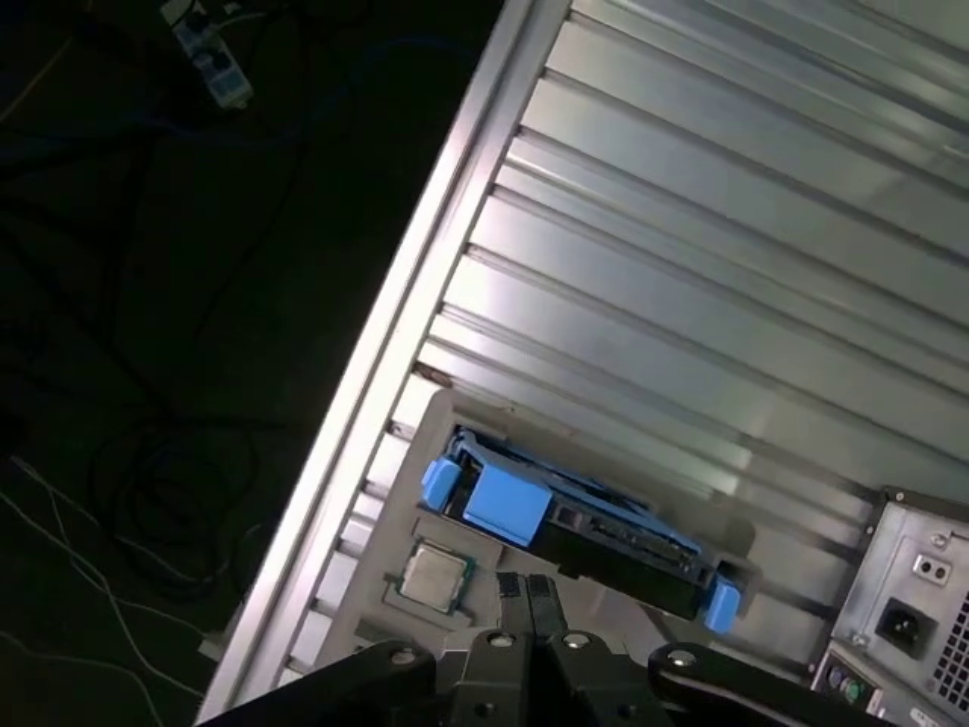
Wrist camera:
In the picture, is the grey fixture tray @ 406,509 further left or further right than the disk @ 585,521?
left
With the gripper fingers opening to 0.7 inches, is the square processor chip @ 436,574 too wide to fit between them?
Yep
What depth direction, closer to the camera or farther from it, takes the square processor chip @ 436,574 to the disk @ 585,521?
closer
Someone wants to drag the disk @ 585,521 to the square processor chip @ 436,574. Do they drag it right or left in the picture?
left
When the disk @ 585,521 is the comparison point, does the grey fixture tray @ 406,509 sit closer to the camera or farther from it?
farther
